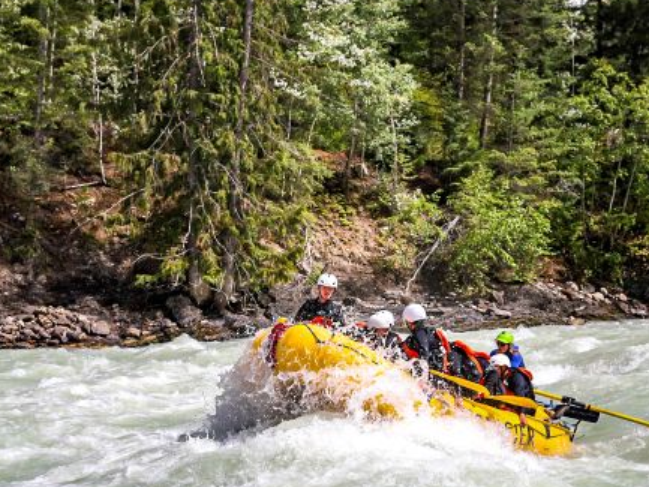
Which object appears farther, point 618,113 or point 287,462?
point 618,113

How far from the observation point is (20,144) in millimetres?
21882

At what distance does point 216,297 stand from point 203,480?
40.6 feet

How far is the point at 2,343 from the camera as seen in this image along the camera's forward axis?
55.5ft

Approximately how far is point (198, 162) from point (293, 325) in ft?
35.2

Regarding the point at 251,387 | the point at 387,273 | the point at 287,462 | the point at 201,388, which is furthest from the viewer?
the point at 387,273

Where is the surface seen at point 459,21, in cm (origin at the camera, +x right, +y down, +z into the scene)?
(499, -815, 2935)

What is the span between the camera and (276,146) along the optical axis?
21032mm

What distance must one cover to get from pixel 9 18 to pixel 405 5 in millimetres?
16411

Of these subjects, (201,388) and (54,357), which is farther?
(54,357)

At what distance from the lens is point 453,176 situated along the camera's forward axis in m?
28.7

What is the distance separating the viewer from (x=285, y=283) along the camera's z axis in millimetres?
22014

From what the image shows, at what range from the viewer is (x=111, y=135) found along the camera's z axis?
27.0 metres

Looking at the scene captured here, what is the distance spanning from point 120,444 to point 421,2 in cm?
2700

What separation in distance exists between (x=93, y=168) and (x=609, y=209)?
56.3 feet

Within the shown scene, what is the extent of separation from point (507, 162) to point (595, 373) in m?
12.8

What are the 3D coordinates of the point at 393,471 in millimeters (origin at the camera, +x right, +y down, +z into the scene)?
(688, 2281, 7634)

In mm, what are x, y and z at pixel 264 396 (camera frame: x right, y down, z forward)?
(-729, 1867, 9343)

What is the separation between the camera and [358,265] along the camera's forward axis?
24475 millimetres

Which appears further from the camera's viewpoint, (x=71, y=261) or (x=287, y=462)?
(x=71, y=261)

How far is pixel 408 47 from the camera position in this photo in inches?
1287

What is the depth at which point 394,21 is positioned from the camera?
28.5 metres

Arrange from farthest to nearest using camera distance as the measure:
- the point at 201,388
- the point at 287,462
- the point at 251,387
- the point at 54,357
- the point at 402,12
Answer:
the point at 402,12
the point at 54,357
the point at 201,388
the point at 251,387
the point at 287,462
